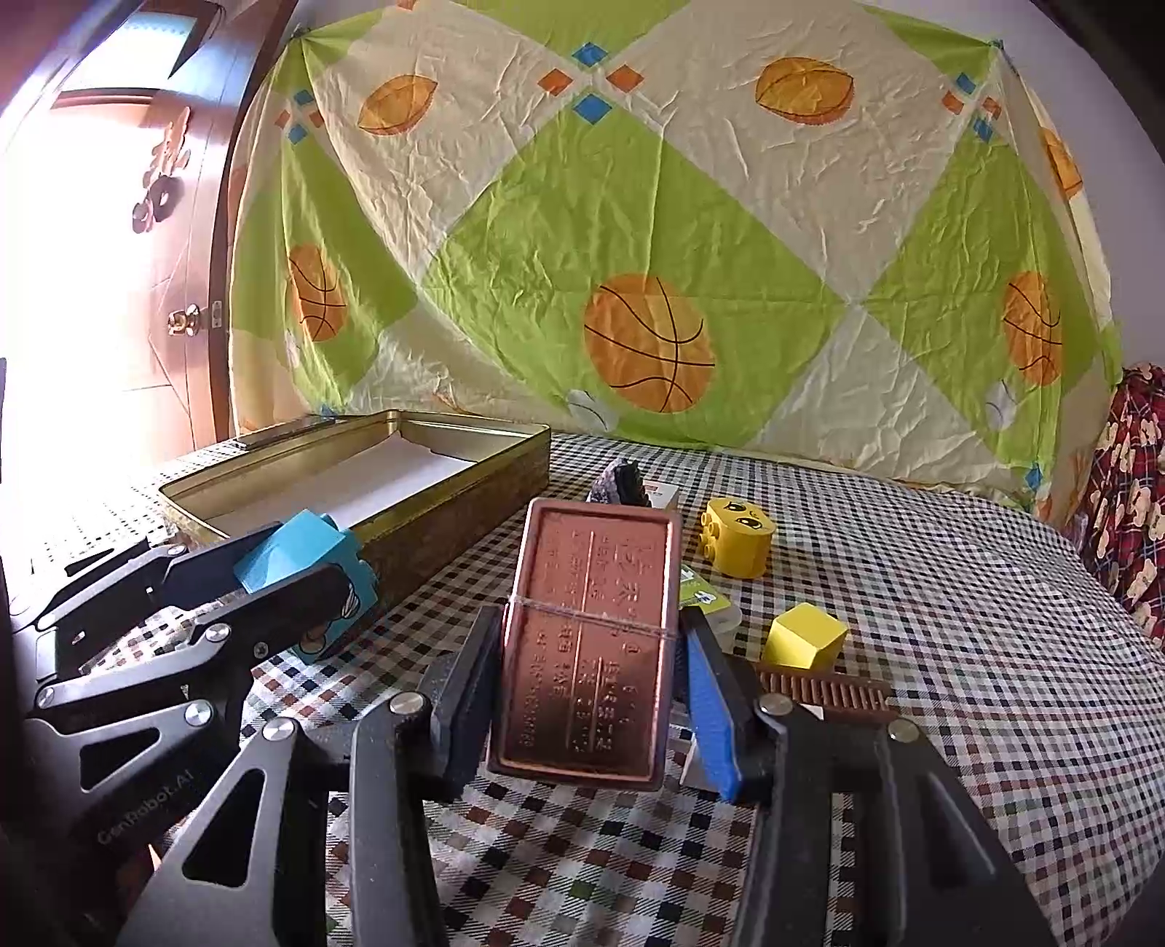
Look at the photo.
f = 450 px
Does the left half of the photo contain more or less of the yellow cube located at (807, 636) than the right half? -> less
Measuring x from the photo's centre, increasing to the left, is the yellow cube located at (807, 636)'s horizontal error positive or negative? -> negative
